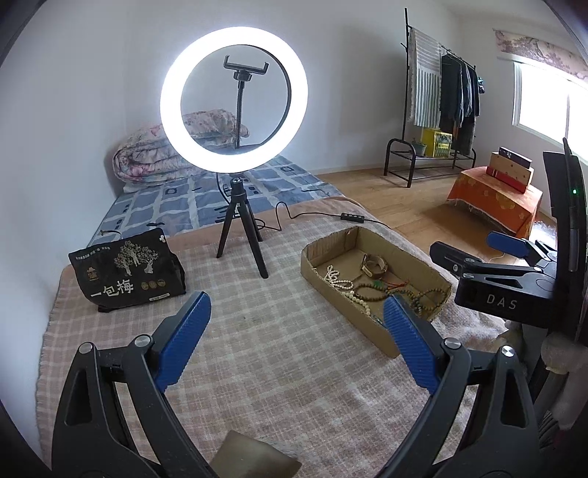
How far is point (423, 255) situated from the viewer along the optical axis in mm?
517

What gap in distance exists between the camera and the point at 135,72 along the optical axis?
3.109 ft

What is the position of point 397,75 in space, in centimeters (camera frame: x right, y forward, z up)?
(104.6, 172.6, 158.9)

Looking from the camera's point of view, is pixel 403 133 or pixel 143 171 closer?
pixel 143 171

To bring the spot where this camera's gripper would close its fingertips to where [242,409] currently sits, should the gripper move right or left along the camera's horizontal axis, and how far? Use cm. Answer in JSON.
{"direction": "left", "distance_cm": 7.0}

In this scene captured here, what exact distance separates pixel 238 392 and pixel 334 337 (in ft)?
0.573

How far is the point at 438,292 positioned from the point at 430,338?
0.362 metres

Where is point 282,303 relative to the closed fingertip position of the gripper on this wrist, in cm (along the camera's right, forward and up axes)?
(-2.1, 26.8, -9.6)

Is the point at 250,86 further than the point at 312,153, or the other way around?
the point at 312,153

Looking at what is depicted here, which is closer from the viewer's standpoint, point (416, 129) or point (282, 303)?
point (282, 303)

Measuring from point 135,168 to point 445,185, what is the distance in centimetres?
251.6

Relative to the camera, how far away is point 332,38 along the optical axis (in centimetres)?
135.8

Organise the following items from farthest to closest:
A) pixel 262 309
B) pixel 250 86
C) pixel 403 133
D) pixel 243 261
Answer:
pixel 403 133 → pixel 250 86 → pixel 243 261 → pixel 262 309

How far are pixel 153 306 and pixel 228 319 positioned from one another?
0.170 m

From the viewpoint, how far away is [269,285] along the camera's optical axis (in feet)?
1.443

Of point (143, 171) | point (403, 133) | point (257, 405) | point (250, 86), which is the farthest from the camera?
point (403, 133)

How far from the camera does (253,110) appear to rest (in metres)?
1.493

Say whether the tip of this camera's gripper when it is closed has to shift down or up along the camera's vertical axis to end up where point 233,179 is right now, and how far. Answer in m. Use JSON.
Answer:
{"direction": "up", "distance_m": 0.133}

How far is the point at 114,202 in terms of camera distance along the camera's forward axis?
2.923 ft

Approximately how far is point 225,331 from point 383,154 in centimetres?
232.9

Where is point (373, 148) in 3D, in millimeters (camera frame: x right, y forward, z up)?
(796, 2085, 838)

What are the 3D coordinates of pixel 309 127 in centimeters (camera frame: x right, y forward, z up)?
(12.1, 173.7, 86.7)

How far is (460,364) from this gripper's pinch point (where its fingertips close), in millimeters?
98

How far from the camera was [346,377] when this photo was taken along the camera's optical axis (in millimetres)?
273

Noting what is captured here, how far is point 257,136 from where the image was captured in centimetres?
161.3

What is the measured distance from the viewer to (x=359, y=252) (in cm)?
51.0

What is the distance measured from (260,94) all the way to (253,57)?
1388 millimetres
